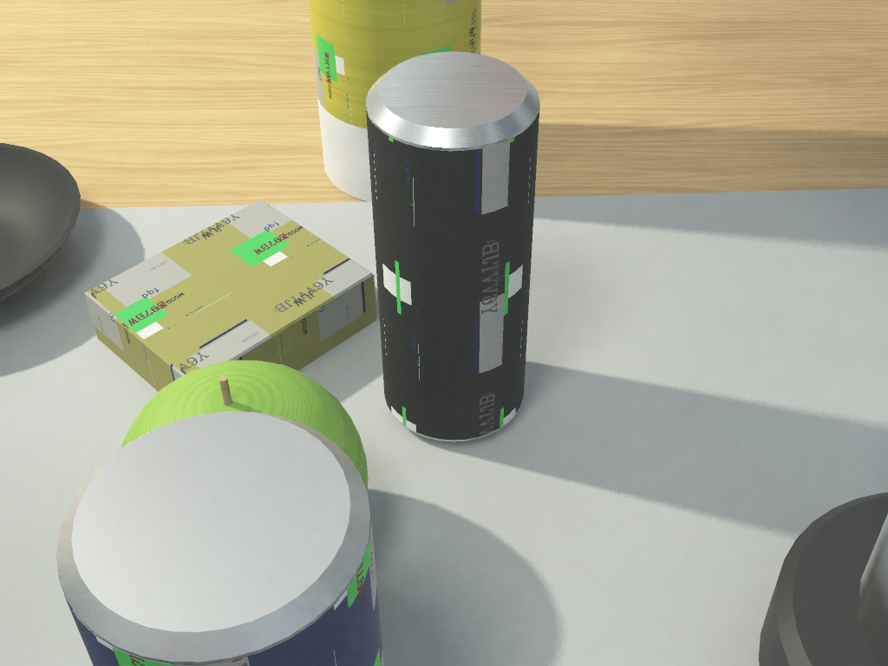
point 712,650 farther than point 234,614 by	5 inches
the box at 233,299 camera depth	17 inches
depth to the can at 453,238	14 inches
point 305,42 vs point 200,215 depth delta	5 inches
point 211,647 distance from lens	8 inches
